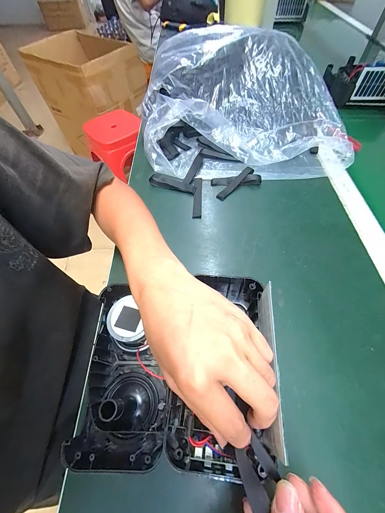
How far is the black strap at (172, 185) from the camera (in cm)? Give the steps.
Opposite edges: (149, 178), (195, 189)
Actual size ~ 9.3 cm
Apparent size = sqrt((195 - 149)**2 + (189 - 178)**2) = 47 px
Focal length ~ 220 px
Distance = focal length * actual size / apparent size = 220 * 9.3 / 47 = 43.5 cm
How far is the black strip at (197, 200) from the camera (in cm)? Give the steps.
Opposite edges: (198, 178), (196, 218)
Actual size ~ 7.6 cm
Apparent size = sqrt((198 - 196)**2 + (218 - 178)**2) = 40 px
Distance = focal length * actual size / apparent size = 220 * 7.6 / 40 = 41.8 cm
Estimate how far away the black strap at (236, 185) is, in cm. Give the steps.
Opposite edges: (218, 199), (251, 168)
Actual size ~ 8.6 cm
Apparent size = sqrt((251 - 218)**2 + (199 - 168)**2) = 45 px
Distance = focal length * actual size / apparent size = 220 * 8.6 / 45 = 42.0 cm
